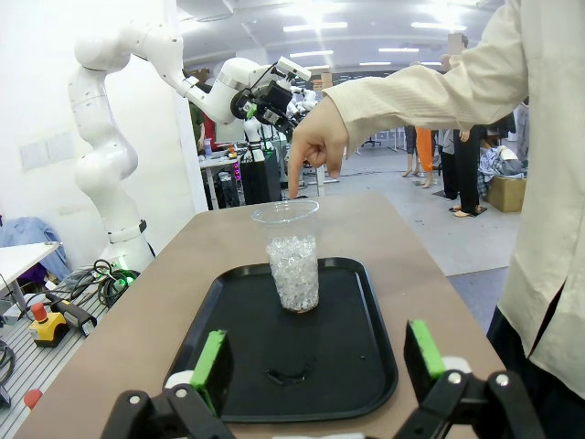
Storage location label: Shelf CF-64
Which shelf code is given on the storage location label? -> CF-64.
Give me the range from the camera to the point at (x=203, y=166). Measure in centimeters. A rough figure will do. -> roughly 291 cm
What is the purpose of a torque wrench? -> A torque wrench is used to tighten a fastener to a specified torque.
Compute the depth of the black tray seen at (x=366, y=367) in camera coordinates. Measure in centimeters. A rough figure will do. -> roughly 33 cm
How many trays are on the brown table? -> There is one tray on the table.
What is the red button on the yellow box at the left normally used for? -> Stopping a machine in an emergency.
Please tell me the depth of the point at (x=99, y=20) as seen from the camera. Measure in centimeters. A rough figure will do. -> roughly 156 cm
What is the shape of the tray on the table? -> A rectangle with rounded corners.
Tell me the distance from the camera to the point at (x=523, y=48). Measure in centimeters. A rough figure will do. -> roughly 32 cm
